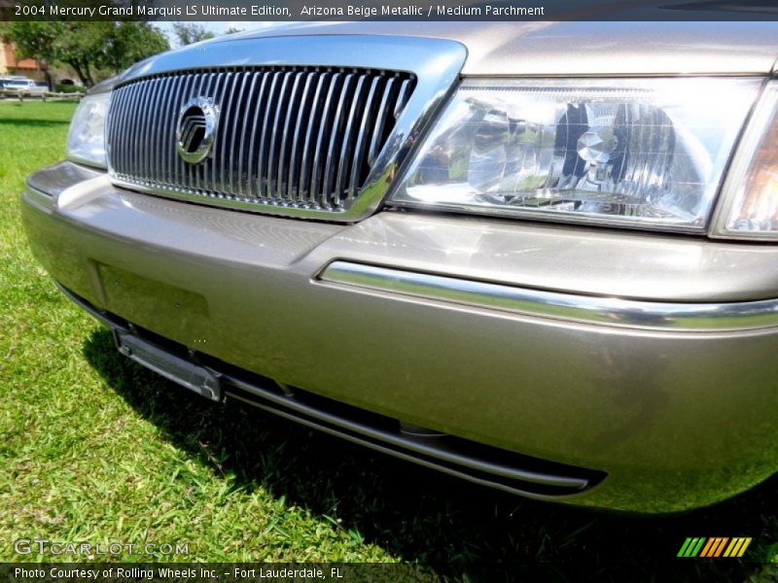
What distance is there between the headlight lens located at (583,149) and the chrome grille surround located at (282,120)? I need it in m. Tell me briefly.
Best guess: 0.47 m.
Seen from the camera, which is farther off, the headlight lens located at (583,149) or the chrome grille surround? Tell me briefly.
That's the chrome grille surround.
